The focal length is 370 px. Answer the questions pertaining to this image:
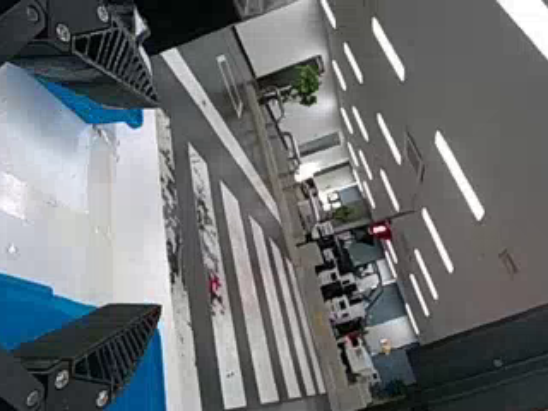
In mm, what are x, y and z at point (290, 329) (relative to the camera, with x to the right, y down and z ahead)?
(221, 1632, 4880)

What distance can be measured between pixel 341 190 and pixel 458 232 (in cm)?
369.2

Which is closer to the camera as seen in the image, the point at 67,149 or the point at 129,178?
the point at 67,149

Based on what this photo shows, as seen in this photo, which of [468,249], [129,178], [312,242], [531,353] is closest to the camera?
[129,178]

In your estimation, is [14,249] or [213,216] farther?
[213,216]

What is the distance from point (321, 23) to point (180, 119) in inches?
224.97

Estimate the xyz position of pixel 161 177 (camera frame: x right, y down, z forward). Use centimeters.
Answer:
(-78.1, -19.8, 264.9)

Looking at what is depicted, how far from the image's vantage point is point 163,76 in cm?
353.8

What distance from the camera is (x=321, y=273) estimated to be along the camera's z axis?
30.624 feet

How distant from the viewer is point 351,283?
32.272ft

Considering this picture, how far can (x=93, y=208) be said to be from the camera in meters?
0.540

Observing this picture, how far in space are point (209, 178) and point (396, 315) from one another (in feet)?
26.625

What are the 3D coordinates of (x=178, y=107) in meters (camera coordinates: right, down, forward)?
(-0.914, -0.955, 3.649)

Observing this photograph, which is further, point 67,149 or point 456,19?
point 456,19

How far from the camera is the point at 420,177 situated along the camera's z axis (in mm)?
6104

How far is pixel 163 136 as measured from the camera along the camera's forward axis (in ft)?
9.777

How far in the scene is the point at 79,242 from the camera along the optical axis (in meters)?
0.491

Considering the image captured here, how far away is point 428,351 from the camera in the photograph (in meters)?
1.500

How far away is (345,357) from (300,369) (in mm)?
4358

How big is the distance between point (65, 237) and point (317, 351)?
657.1 centimetres

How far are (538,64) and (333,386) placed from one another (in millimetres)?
5698

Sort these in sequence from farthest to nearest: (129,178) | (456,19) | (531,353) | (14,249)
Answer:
(456,19) → (531,353) → (129,178) → (14,249)

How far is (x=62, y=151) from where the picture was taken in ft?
1.699
